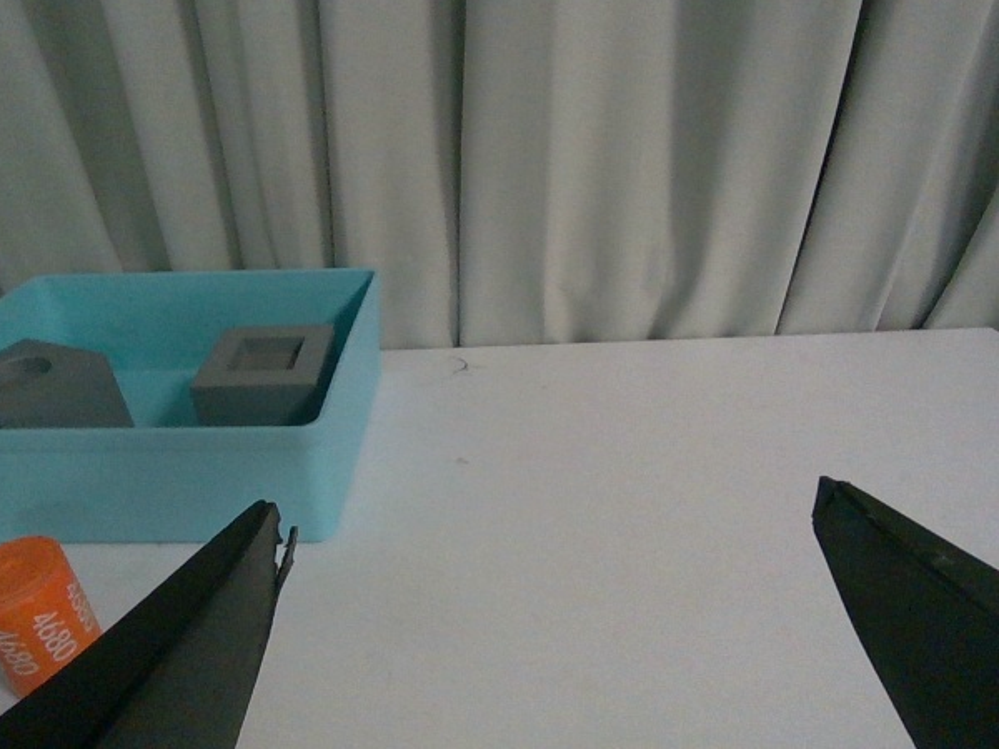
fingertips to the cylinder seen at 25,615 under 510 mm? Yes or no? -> yes
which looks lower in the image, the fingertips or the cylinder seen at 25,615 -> the cylinder seen at 25,615
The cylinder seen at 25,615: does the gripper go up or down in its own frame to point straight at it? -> down
